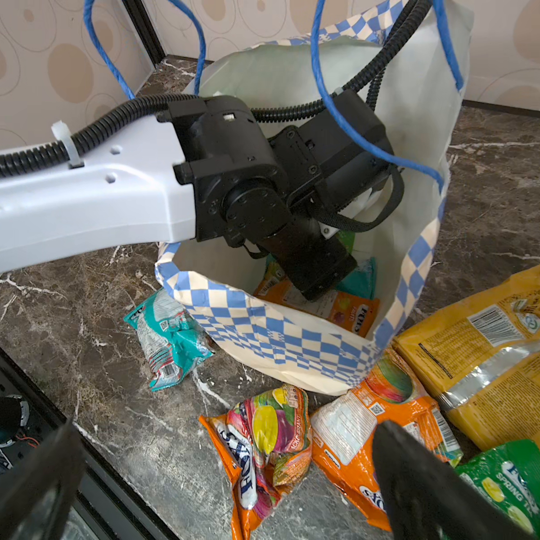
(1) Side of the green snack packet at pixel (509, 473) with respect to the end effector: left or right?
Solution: right
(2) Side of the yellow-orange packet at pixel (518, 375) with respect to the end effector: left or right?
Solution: right
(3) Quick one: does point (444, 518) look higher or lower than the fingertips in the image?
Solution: In the image, point (444, 518) appears lower than the fingertips.
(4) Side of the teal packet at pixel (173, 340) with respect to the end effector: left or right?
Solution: left
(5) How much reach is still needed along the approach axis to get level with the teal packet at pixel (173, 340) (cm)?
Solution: Looks like 25.3 centimetres.
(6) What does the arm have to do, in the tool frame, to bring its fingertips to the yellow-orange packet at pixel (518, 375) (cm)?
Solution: Move 29.7 centimetres right, 14.3 centimetres down and 17.1 centimetres forward.
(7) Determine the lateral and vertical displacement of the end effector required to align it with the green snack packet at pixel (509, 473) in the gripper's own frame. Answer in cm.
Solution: The sideways and vertical offset from the gripper's axis to the green snack packet at pixel (509, 473) is 25.3 centimetres right and 18.8 centimetres down.
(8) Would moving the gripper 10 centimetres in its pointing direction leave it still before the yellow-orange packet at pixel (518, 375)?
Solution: yes
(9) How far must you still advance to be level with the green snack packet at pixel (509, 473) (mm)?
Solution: 106 millimetres more.
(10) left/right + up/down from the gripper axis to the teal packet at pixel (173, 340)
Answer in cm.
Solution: The sideways and vertical offset from the gripper's axis to the teal packet at pixel (173, 340) is 7.3 centimetres left and 16.9 centimetres down.
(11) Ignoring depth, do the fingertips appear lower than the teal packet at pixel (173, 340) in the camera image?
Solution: Yes.
